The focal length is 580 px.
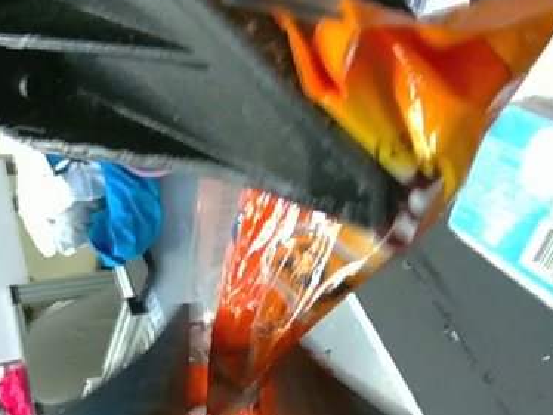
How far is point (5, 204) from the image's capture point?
2480 millimetres

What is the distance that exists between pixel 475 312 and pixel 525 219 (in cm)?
7.3

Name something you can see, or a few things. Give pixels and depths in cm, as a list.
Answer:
- orange pouch (268, 266): 10.4 cm

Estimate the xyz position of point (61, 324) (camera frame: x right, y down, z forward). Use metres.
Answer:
(-0.863, 0.468, 2.243)

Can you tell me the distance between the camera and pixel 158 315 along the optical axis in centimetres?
74.1

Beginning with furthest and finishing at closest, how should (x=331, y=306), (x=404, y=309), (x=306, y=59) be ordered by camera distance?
1. (x=404, y=309)
2. (x=331, y=306)
3. (x=306, y=59)

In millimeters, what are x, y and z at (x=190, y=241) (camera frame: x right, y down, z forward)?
(-98, 38, 646)

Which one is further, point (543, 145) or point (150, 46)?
point (543, 145)

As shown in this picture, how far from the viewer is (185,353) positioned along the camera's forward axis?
0.104 metres

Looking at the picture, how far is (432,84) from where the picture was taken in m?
0.073

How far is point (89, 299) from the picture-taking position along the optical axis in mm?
2344

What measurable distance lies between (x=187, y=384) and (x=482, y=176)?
0.773 feet

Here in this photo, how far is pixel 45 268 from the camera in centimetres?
245.8

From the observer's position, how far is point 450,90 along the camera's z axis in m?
0.073

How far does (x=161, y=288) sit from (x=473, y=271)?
483 millimetres

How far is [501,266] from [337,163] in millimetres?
236

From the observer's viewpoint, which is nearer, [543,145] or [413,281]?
[543,145]

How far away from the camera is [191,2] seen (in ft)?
0.238
